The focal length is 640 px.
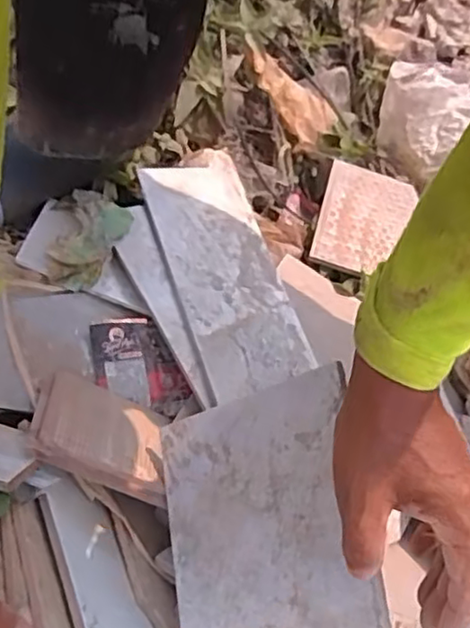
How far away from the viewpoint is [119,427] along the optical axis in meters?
0.518

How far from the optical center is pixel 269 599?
394 mm

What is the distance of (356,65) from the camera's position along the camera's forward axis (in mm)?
983

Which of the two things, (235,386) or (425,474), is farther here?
(235,386)

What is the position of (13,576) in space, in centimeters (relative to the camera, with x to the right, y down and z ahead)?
(-14.2, 16.7, 38.8)

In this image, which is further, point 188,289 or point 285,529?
point 188,289

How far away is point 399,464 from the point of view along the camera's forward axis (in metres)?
0.314

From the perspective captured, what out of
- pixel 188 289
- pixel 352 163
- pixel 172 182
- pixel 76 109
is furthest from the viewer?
pixel 352 163

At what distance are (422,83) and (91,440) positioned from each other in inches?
25.01

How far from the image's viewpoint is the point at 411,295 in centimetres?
31.8

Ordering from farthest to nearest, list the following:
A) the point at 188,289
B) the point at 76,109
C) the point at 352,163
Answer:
the point at 352,163 > the point at 188,289 > the point at 76,109

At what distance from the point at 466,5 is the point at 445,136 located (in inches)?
17.95

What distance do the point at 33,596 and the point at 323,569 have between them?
184 mm

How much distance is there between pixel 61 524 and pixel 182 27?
0.372 m

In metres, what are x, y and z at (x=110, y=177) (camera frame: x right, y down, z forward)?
(-0.130, -0.137, 0.704)

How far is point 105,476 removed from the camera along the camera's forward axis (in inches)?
18.28

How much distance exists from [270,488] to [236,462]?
36 mm

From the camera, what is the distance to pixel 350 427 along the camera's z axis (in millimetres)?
327

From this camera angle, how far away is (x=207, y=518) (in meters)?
0.444

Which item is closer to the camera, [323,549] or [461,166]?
[461,166]

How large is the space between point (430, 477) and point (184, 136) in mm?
547

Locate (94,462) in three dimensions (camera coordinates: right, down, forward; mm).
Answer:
(-104, 111, 465)

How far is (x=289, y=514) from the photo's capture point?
40.0cm
